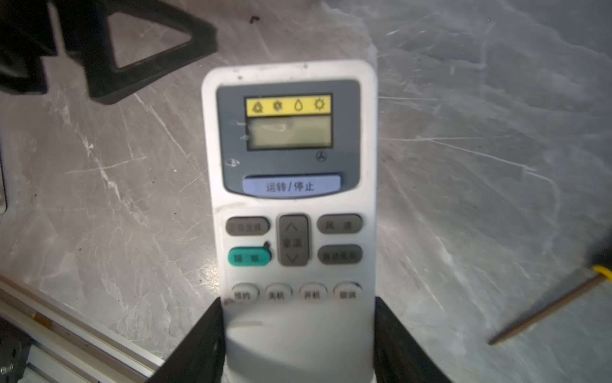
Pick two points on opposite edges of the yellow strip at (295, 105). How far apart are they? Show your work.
True size ≈ 2.9 cm
Edge pixels: (246, 108), (330, 104)
Size in the image = √((330 − 246)² + (108 − 104)²) = 84 px
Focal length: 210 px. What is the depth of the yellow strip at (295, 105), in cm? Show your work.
Depth = focal length × true size / size in the image = 210 × 2.9 / 84 = 7.2 cm
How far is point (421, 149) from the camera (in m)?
0.205
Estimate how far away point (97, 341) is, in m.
0.277
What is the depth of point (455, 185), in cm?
19.7
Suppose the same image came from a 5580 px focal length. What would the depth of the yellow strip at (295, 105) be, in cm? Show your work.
Depth = focal length × true size / size in the image = 5580 × 2.9 / 84 = 192.6 cm
